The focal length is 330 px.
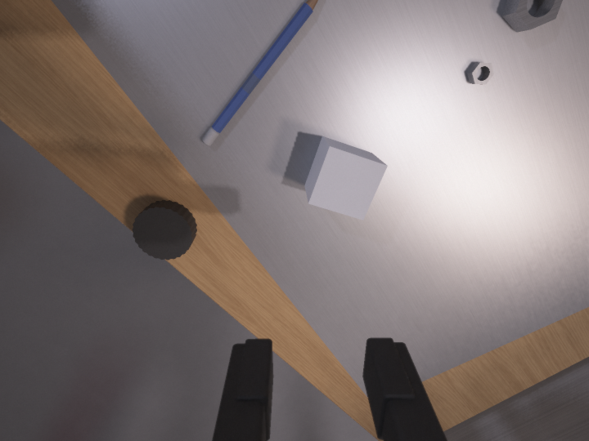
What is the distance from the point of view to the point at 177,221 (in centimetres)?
24.0

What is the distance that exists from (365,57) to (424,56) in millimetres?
40

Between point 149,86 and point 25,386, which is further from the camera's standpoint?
point 25,386

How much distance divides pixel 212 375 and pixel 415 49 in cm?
125.9

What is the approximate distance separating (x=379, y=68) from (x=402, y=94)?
0.024 metres

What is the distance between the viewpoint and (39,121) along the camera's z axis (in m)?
0.224

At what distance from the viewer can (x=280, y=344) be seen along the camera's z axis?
1.017 ft

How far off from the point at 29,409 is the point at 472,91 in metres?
1.719

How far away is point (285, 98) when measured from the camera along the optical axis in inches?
8.76

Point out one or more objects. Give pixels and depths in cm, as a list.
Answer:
- pencil (260, 70): 20.9 cm
- nut (486, 74): 21.8 cm
- cube (343, 178): 20.6 cm
- cap (164, 229): 24.2 cm

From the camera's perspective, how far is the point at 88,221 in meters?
0.946

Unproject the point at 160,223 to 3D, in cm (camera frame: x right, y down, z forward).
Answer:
(-9.8, 0.2, 24.0)

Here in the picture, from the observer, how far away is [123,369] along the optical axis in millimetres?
1176

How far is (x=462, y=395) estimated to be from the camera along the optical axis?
1.137 ft

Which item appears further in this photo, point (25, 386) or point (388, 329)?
point (25, 386)

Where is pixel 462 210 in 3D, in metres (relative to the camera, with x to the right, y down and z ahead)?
(0.134, -0.008, 0.260)

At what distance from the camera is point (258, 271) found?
0.910 feet

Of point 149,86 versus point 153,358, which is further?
point 153,358
